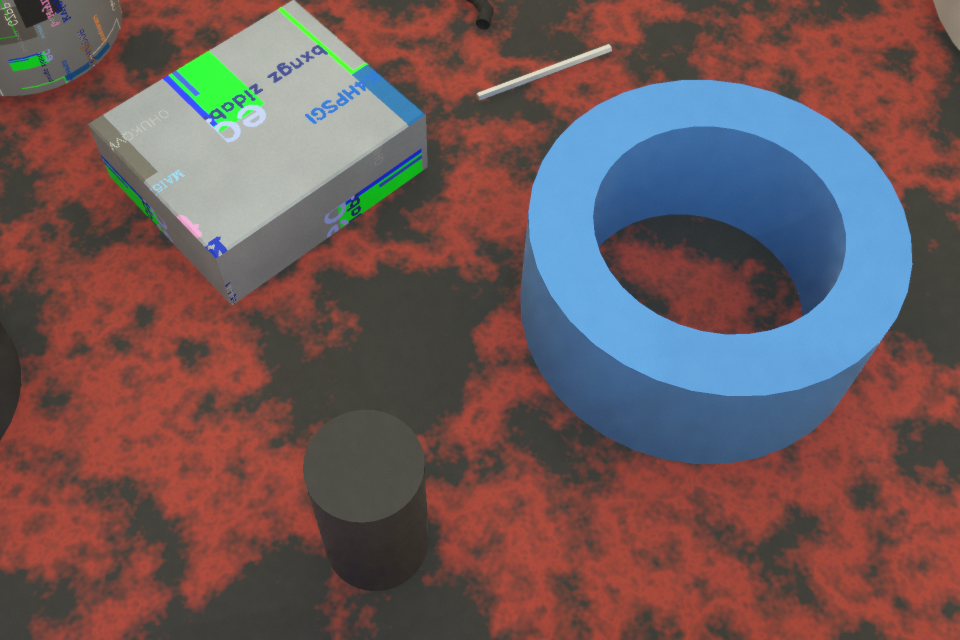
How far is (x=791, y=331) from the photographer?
32.0 centimetres

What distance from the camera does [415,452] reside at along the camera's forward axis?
288 millimetres

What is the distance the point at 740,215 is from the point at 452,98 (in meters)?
0.116

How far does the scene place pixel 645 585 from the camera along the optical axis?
33.1 centimetres

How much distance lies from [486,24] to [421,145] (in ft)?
0.256

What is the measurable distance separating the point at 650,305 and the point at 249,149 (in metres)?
0.144

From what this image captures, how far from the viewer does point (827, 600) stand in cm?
33.0

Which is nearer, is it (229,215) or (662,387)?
(662,387)

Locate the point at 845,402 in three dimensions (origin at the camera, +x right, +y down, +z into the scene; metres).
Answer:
(0.118, 0.027, 0.363)

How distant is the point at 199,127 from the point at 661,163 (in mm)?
154

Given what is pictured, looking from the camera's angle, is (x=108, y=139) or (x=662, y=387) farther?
(x=108, y=139)

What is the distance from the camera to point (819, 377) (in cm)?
31.3

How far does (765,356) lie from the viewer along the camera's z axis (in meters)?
0.316

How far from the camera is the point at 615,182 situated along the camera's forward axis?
1.188ft

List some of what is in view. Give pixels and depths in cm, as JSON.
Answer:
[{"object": "cylinder", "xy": [369, 498], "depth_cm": 28.1}]

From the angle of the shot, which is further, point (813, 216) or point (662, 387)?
point (813, 216)

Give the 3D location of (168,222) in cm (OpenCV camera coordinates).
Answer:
(-10.3, -3.2, 37.2)

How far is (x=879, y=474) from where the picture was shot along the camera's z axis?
0.350 meters
